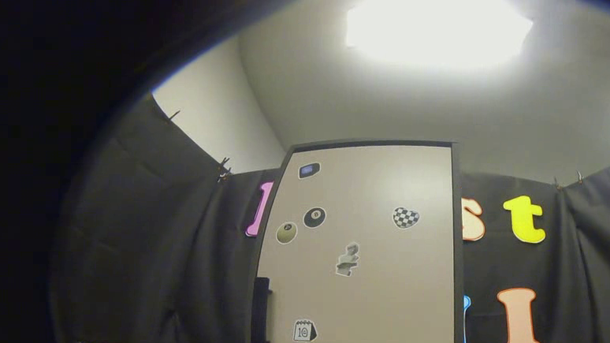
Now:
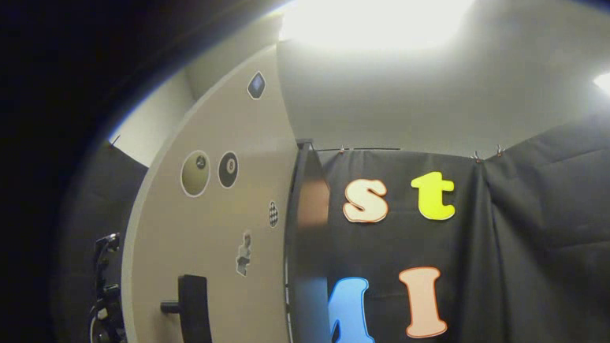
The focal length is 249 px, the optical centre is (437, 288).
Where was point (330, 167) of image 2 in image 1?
hidden
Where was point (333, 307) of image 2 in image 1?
hidden
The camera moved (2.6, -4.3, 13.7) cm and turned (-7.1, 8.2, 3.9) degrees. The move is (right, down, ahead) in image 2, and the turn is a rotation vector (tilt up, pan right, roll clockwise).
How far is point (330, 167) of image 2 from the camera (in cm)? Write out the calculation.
Same point in image 1: hidden, so can't triangulate
Estimated depth ≈ 87.0 cm
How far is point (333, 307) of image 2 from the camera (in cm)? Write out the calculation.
Same point in image 1: hidden, so can't triangulate
Estimated depth ≈ 77.6 cm
